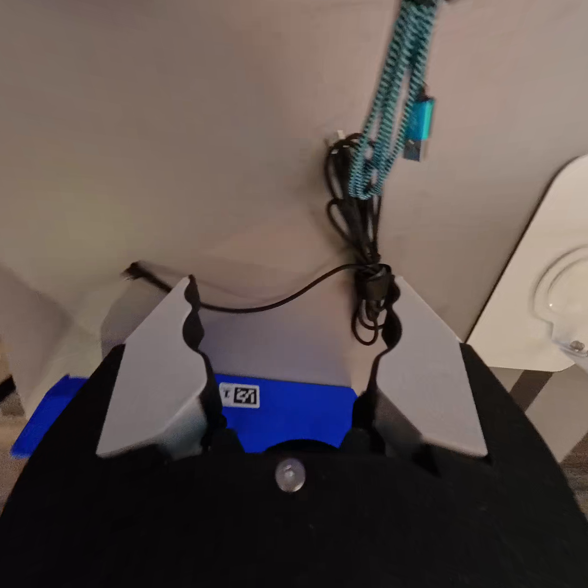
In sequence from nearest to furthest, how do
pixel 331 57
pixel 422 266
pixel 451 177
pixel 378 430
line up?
pixel 378 430 → pixel 331 57 → pixel 451 177 → pixel 422 266

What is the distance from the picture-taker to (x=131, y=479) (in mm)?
51

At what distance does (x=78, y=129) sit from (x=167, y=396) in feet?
0.701

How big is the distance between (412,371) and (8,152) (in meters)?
0.283

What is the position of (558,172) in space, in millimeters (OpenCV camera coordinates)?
(234, -107, 229)

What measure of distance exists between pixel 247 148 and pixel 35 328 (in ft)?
0.816

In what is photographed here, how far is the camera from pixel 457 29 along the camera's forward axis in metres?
0.180

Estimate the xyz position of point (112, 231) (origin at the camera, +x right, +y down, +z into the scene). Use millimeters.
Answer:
(-147, -51, 208)

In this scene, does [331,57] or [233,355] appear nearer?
[331,57]

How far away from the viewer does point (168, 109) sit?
0.592ft

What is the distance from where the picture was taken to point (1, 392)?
1.541 feet

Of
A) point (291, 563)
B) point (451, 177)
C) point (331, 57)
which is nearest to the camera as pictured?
point (291, 563)

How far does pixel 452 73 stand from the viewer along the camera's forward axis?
190mm

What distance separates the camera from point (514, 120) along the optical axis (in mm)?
208

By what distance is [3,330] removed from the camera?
0.230 m

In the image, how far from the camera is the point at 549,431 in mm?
387

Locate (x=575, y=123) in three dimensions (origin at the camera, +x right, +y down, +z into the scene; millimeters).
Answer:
(232, -140, 214)

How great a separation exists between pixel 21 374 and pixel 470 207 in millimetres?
455

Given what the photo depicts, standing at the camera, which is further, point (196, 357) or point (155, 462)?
point (196, 357)

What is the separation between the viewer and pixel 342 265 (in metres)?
0.228

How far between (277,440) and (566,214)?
13.09 inches

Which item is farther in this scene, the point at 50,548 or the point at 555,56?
the point at 555,56

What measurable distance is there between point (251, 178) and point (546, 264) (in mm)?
303
